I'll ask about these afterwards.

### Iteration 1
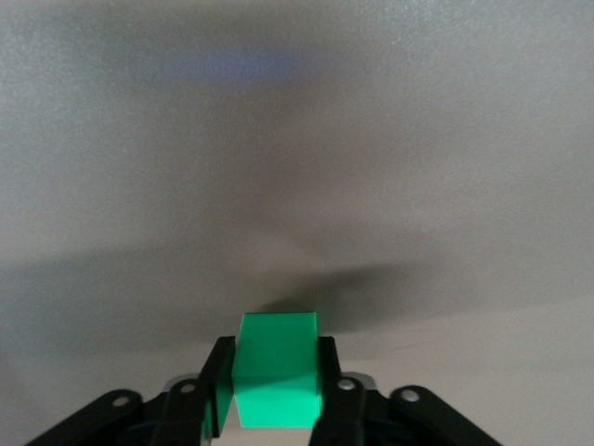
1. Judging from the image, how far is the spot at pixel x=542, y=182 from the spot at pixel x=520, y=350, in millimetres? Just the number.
97
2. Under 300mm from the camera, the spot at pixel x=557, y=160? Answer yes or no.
yes
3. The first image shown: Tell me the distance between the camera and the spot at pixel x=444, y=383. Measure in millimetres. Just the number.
201

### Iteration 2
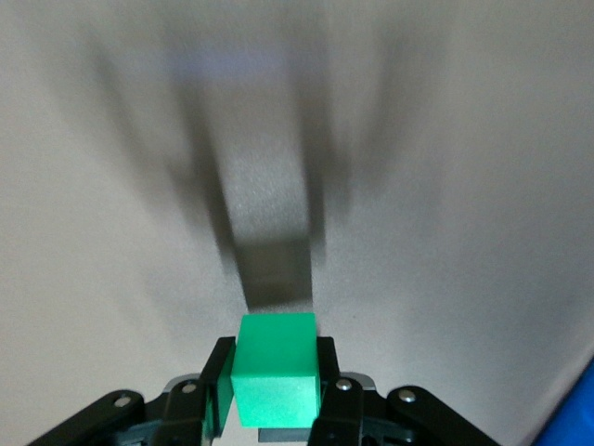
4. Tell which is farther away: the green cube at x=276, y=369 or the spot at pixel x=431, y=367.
spot at pixel x=431, y=367
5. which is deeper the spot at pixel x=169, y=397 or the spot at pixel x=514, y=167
spot at pixel x=514, y=167
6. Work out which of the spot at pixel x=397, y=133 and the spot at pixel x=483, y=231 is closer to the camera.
spot at pixel x=397, y=133
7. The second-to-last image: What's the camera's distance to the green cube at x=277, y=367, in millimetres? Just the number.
143
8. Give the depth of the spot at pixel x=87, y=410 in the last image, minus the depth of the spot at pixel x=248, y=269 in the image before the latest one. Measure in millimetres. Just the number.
-60
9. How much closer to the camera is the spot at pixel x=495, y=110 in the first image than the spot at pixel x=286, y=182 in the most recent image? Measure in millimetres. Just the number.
27
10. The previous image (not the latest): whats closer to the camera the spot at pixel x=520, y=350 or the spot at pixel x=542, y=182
spot at pixel x=542, y=182
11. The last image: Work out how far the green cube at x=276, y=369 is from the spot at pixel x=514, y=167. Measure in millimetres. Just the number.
136
